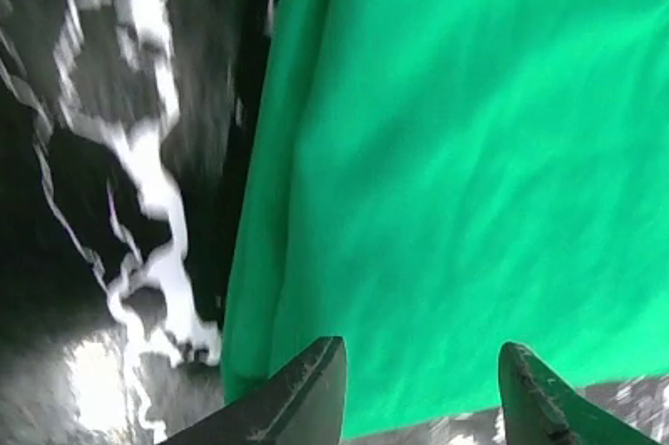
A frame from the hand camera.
Approach-axis distance from fingertips to the green cloth at x=531, y=61, please.

0.086 m

How far apart sideways are the gripper tips and the green cloth at x=531, y=61, and in what direction?

right by 0.030 m

